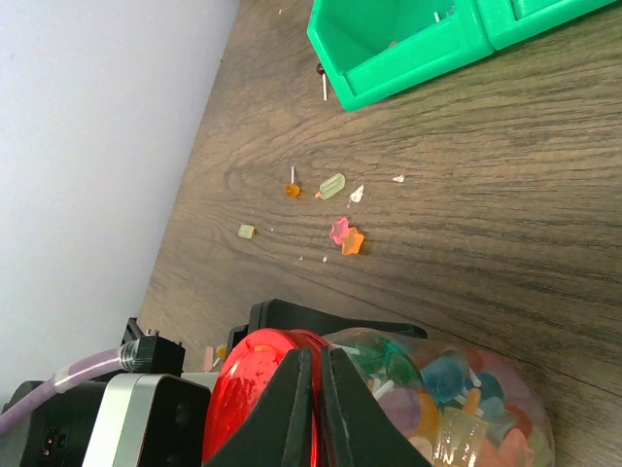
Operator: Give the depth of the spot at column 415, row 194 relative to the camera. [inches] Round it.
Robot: 10 in
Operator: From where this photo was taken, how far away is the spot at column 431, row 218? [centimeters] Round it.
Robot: 25 cm
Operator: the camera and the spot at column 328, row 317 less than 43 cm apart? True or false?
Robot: true
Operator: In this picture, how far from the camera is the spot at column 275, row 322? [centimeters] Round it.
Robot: 19 cm
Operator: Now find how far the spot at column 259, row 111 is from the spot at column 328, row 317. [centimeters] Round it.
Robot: 40 cm
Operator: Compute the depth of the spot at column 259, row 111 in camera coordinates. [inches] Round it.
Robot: 20 in
